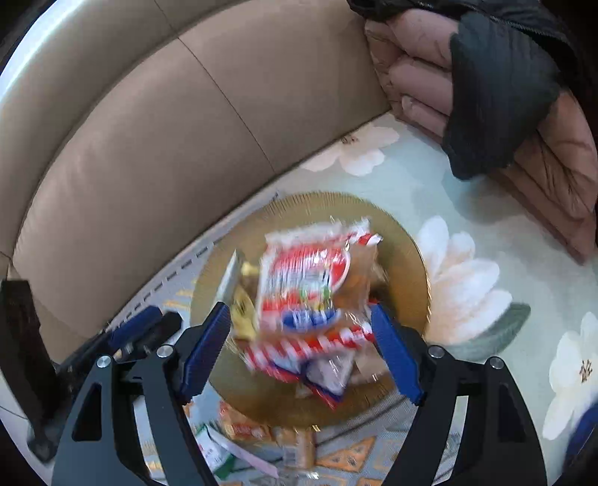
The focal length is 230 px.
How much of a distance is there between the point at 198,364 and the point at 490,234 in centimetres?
35.5

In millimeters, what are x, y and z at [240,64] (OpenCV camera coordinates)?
(-93, -287, 269)

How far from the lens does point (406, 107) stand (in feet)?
1.076

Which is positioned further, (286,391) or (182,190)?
(182,190)

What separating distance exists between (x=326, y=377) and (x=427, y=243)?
21.3cm

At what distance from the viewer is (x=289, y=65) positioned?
29.6cm

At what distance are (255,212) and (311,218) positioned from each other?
7.8cm

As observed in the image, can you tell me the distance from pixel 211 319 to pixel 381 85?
496mm

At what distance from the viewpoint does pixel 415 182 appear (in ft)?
1.081

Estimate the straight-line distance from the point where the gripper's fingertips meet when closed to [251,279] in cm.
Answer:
13.8

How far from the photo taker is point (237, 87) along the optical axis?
0.951 ft

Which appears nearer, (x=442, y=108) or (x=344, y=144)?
(x=442, y=108)

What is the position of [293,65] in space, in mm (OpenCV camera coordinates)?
(-10, -303, 298)

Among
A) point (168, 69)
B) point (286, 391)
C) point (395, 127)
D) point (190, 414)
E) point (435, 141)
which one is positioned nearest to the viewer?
point (286, 391)

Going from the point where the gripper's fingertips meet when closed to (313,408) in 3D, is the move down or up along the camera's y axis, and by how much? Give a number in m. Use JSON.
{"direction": "down", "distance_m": 0.119}

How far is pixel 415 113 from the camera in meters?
0.319

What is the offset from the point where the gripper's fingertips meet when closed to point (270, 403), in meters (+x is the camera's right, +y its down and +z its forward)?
(-0.031, 0.124, 0.066)

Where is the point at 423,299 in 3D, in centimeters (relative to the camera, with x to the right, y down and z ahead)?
(11.4, 4.8, 18.7)

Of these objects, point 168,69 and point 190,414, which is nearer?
point 168,69

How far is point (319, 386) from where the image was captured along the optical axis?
0.188m

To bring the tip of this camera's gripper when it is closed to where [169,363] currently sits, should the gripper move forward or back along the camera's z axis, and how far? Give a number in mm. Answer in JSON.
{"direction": "back", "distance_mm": 63}

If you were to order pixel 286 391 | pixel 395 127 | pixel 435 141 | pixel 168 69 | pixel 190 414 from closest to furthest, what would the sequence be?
pixel 286 391
pixel 168 69
pixel 190 414
pixel 435 141
pixel 395 127

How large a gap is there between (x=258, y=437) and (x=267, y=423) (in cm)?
8.1

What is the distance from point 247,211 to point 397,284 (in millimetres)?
294

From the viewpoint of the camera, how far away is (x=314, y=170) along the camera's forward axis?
414 mm

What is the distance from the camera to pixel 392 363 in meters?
0.085

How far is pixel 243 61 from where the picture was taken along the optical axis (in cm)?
26.8
